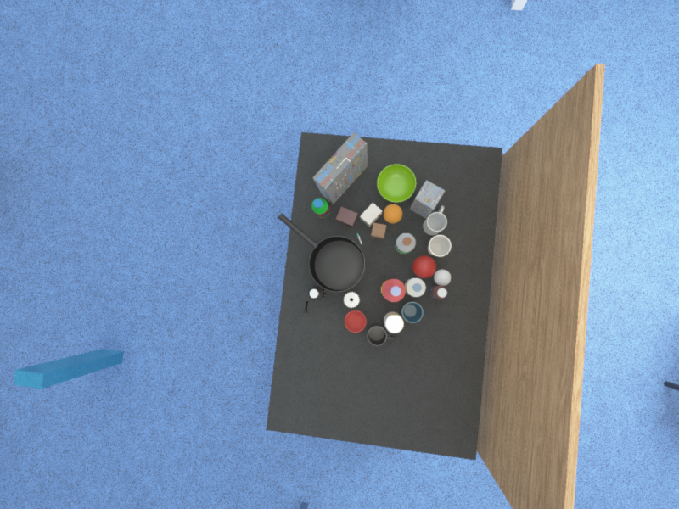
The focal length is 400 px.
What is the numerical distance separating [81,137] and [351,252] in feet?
6.46

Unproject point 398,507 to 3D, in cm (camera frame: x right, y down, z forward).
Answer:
(31.2, 134.2, 212.8)

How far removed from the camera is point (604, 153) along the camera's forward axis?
7.127 ft

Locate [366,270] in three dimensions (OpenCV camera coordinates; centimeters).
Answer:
(10.1, 5.9, 152.2)

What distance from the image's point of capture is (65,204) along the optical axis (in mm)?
2402

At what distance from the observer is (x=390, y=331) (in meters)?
1.38

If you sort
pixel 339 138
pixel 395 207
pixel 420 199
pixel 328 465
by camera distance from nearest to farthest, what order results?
pixel 420 199 → pixel 395 207 → pixel 339 138 → pixel 328 465

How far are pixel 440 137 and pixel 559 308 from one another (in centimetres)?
147.8

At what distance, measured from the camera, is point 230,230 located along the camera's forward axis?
2310 millimetres

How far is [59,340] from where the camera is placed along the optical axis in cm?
234.5

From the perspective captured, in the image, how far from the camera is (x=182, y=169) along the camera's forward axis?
7.741 feet

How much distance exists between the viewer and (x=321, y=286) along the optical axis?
55.88 inches

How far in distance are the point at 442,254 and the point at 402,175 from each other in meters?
0.35

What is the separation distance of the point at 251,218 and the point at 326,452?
1.36 meters

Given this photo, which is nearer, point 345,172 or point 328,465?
point 345,172

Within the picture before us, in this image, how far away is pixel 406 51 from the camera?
7.550 ft

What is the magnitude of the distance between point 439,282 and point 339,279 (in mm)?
366

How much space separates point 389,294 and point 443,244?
329 millimetres

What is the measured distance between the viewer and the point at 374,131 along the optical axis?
7.490ft

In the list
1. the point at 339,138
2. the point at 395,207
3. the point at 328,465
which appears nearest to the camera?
the point at 395,207

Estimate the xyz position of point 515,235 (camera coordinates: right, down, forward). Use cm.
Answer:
(60.1, -6.5, 137.2)

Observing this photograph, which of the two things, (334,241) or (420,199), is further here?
(334,241)

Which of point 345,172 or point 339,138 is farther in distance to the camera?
point 339,138
